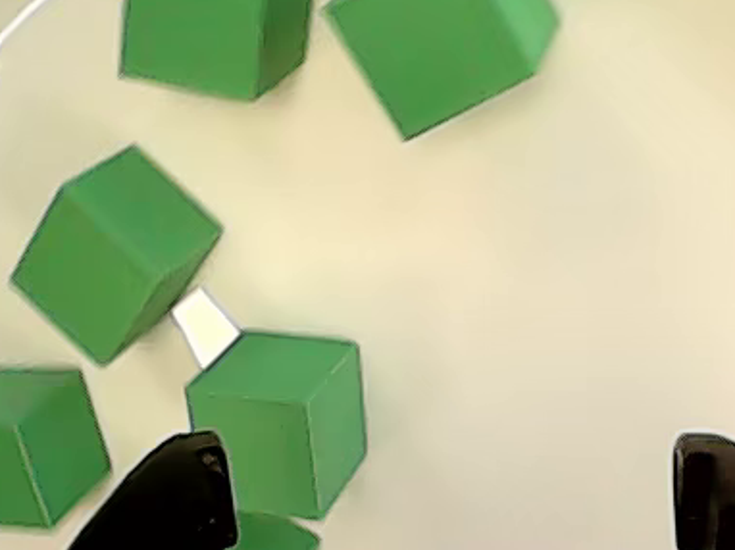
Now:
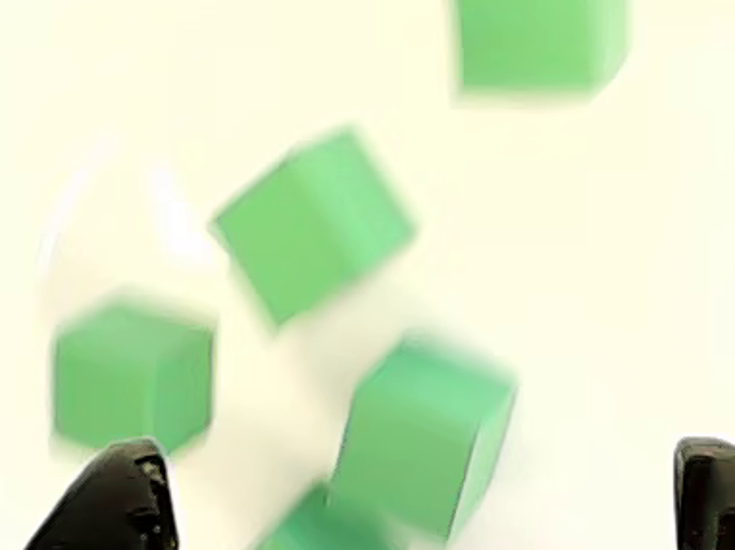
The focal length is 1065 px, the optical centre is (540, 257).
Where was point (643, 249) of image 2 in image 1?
[462, 162]
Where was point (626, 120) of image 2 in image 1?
hidden
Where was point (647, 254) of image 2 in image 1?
[467, 167]
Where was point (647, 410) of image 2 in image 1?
[519, 322]
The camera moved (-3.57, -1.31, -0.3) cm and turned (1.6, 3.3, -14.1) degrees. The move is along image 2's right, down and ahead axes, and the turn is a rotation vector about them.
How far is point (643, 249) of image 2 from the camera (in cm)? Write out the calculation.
Match in image 1: (462, 162)
Lens distortion: small
Without the rotation = (462, 162) rotated by (-1.6, -3.3, 14.1) degrees = (423, 168)
Disparity in x = 423 − 643 = -220 px
Pixels from centre = 423 − 540 = -117 px
Depth = (focal length × move right − pixels from centre × move ahead) ÷ disparity = (1065 × (-3.57) − (-117) × (-0.3)) ÷ (-220) = (-3802.05 − 35.1) ÷ (-220) = -3837.15 ÷ (-220) = 17.4 cm
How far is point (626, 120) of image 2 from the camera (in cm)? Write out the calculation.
Match in image 1: hidden, so can't triangulate
Estimated depth ≈ 17.1 cm
